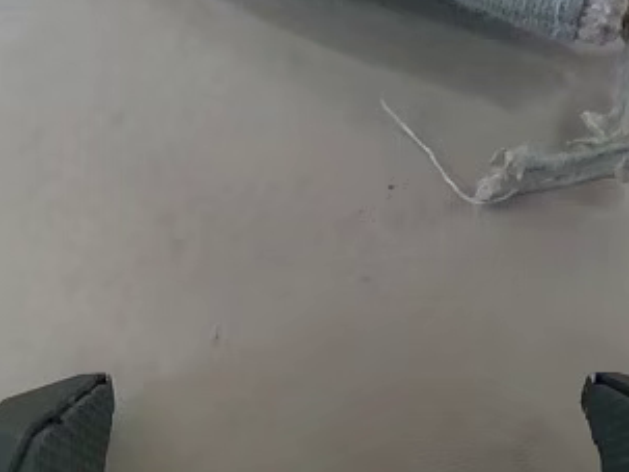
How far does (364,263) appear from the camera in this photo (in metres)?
0.123

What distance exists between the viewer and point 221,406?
0.357 ft

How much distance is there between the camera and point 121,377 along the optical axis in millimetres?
110

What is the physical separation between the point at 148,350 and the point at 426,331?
39 mm

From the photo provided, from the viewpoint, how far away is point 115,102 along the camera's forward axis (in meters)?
0.138

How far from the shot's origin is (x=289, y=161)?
0.436 ft

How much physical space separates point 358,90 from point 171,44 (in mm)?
33

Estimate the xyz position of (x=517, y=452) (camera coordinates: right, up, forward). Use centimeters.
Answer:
(2.7, -2.8, 10.6)

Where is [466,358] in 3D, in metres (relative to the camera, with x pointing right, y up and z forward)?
(0.021, -0.017, 0.115)

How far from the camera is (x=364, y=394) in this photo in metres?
0.111

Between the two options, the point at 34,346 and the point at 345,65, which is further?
the point at 345,65

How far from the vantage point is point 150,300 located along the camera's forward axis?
11.8 centimetres

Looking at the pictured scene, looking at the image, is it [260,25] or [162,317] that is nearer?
[162,317]

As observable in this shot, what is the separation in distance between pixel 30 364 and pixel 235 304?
1.18 inches

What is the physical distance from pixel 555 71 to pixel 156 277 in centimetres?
7.4

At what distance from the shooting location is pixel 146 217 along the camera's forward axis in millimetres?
126

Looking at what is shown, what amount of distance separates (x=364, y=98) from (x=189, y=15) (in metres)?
0.035

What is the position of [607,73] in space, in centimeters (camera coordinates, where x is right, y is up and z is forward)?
(4.9, 2.7, 14.4)

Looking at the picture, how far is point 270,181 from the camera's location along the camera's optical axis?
0.131 meters

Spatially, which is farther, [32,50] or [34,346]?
[32,50]

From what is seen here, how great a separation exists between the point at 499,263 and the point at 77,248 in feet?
0.207
